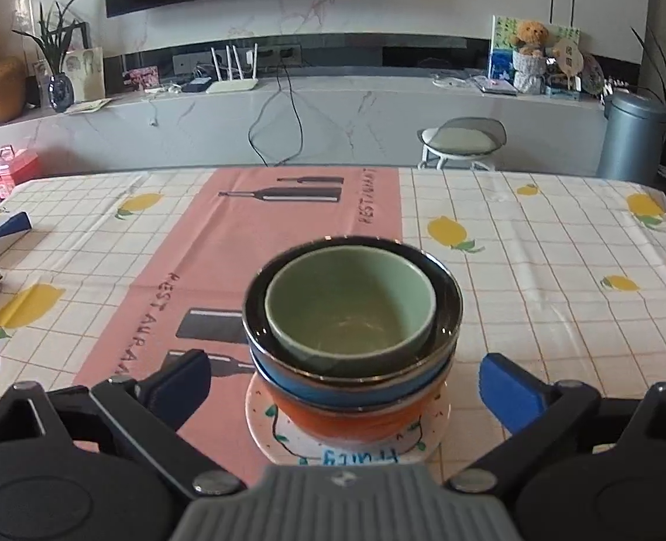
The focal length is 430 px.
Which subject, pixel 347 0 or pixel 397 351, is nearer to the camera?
pixel 397 351

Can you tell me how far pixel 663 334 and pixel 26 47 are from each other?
2.62m

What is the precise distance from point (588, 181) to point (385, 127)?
1032 mm

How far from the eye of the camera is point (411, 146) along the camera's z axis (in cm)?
159.2

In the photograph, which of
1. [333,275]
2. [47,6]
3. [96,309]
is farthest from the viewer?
[47,6]

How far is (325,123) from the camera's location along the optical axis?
1.58 meters

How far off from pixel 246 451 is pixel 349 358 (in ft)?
0.44

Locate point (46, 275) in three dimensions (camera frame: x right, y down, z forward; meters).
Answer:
(-0.355, 0.010, 0.461)

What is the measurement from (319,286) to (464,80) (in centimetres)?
164.2

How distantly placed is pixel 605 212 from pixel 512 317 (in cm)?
29.7

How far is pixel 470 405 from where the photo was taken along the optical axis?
0.31 metres

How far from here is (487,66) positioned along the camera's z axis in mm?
1619

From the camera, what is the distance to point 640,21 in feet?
4.34

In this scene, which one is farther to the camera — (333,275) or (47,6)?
(47,6)

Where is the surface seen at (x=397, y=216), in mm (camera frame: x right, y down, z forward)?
(80, -67, 544)

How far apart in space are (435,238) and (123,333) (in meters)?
0.35

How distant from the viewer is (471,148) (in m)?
1.29

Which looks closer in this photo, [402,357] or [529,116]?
[402,357]

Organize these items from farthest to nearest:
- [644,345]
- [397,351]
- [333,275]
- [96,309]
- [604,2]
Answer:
[604,2]
[96,309]
[644,345]
[333,275]
[397,351]

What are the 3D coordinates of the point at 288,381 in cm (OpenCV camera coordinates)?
(-2.3, 5.7, 21.9)

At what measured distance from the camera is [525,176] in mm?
639

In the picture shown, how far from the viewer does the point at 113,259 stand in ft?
1.61

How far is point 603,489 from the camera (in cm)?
4.9
